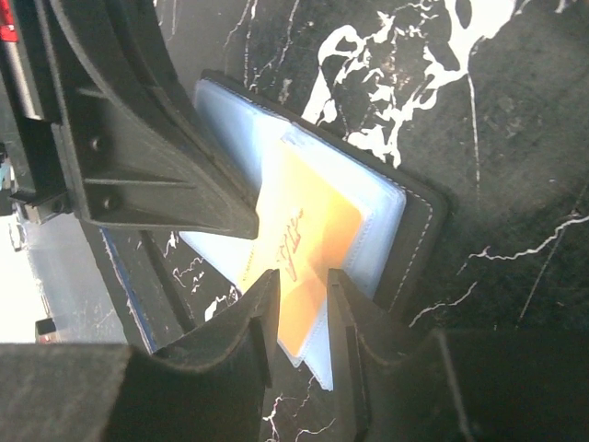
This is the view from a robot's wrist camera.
**How far would my fingertips travel in a straight line to get to the orange card?**
25 mm.

